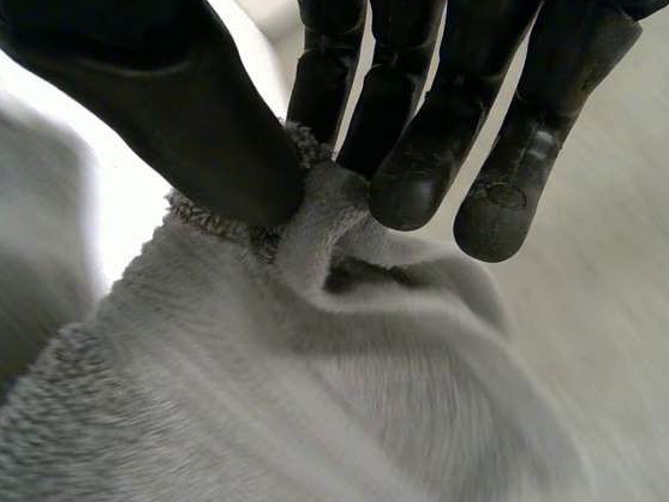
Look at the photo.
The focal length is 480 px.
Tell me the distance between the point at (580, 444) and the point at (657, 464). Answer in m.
Roughly 0.071m.
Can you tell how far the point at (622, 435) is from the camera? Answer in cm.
Roughly 49.4cm.
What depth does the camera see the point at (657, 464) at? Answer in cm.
Roughly 47.5cm.
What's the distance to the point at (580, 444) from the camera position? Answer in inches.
Roughly 20.0in.
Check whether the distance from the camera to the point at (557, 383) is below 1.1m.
Yes.
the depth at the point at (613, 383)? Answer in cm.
Roughly 50.9cm.
